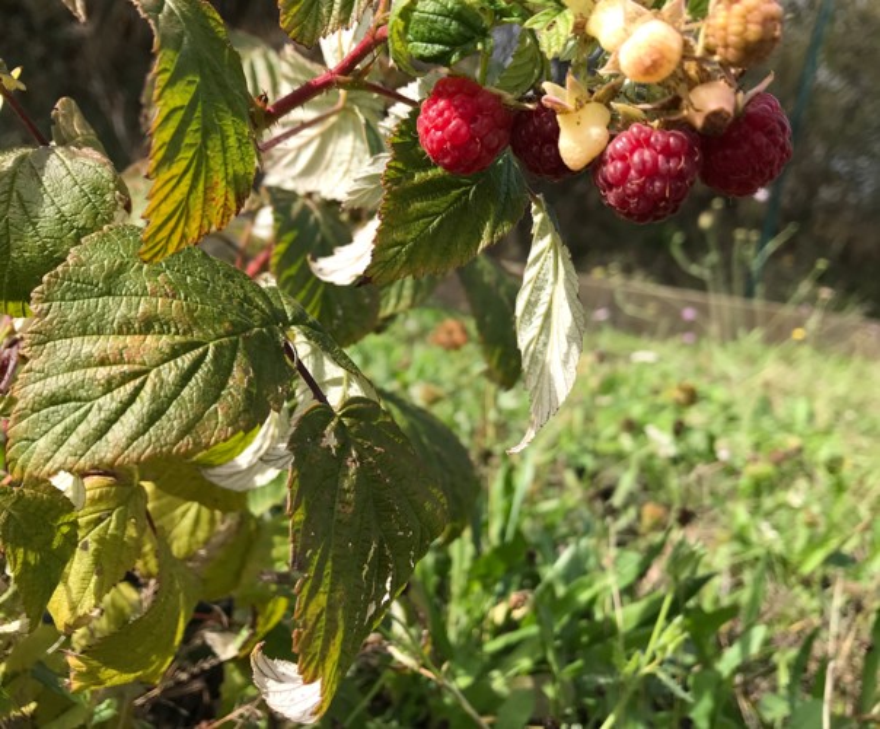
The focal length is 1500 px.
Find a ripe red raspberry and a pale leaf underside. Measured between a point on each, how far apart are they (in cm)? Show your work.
Ripe red raspberry: pixel (647, 172), depth ≈ 26.4 cm
Pale leaf underside: pixel (547, 321), depth ≈ 30.0 cm
Offset in the image plane ≈ 2.9 cm
Depth offset = 30.0 - 26.4 = 3.6 cm
Total distance = √(offset in the image plane² + depth offset²) = √(2.9² + 3.6²) = 4.6 cm
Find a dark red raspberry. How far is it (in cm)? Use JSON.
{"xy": [748, 149], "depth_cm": 27.2}
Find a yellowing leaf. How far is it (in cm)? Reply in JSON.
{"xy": [101, 547], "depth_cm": 32.0}
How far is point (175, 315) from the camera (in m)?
0.282
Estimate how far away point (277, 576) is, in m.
0.400
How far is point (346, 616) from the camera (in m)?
0.285
